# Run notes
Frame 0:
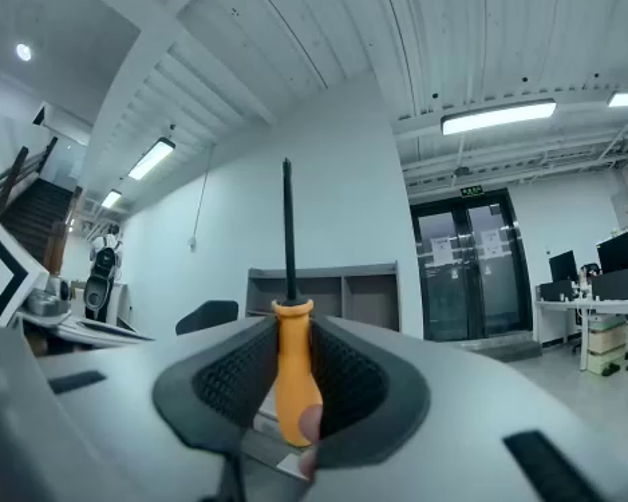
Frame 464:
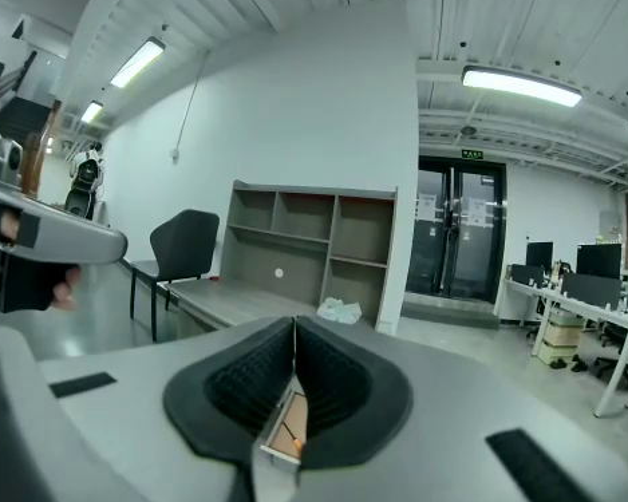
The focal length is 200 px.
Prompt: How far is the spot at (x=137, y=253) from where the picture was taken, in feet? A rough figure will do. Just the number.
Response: 6

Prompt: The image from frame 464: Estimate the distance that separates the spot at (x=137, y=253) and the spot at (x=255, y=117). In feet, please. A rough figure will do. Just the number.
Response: 6

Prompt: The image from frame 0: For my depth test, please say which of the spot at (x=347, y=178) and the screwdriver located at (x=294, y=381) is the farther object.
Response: spot at (x=347, y=178)

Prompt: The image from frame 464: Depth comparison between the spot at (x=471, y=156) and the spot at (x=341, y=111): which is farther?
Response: spot at (x=471, y=156)

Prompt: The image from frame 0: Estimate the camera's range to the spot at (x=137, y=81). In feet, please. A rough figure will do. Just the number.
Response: 3

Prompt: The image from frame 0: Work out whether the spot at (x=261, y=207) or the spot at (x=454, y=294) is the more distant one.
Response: spot at (x=454, y=294)

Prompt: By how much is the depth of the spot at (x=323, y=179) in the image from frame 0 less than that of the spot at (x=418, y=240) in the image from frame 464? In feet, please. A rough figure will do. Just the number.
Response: 6

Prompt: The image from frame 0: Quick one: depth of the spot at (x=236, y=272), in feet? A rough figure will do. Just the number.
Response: 5

